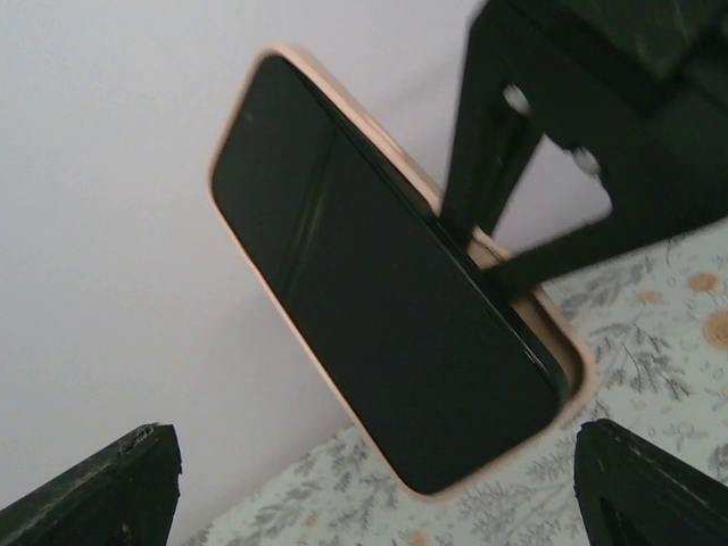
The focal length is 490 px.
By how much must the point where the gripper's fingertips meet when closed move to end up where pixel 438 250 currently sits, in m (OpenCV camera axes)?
(0.018, -0.040, 0.040)

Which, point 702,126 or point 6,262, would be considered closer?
point 702,126

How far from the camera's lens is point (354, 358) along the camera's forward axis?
165mm

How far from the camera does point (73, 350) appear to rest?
1.187 feet

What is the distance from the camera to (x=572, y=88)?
0.09 m

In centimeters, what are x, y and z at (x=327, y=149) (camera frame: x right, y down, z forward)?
(-1.2, -3.9, 15.4)

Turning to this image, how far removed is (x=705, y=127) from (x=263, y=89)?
13.5 centimetres

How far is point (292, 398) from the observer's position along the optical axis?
43.0 centimetres

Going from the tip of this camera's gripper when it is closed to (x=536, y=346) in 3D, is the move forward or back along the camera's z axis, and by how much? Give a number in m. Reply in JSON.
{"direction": "forward", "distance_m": 0.030}

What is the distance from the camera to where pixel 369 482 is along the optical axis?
0.38 m

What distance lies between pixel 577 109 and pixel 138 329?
0.36m

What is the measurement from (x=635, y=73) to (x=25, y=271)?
14.85 inches

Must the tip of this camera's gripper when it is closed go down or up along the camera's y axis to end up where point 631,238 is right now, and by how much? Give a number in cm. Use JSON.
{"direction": "up", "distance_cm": 4.1}

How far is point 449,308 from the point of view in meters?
0.14

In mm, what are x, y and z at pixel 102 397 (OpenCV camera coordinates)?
(-202, 96, 379)

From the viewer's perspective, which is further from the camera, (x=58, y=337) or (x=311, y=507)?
(x=311, y=507)

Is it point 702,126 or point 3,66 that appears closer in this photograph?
point 702,126

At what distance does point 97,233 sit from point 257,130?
0.23 m

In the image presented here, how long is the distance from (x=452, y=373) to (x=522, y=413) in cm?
2.2

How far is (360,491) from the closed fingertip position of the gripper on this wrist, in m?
0.31

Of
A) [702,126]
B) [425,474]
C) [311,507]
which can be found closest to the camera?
[702,126]

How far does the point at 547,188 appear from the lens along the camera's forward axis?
0.44 meters

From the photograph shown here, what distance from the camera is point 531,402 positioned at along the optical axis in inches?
4.91

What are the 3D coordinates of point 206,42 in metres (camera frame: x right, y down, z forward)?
(-0.105, -0.153, 0.325)

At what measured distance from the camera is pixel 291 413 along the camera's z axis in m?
0.43

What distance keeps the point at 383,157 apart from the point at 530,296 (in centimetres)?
5.8

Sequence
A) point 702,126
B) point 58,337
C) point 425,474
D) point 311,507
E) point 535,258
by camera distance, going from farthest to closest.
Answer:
point 311,507, point 58,337, point 425,474, point 535,258, point 702,126
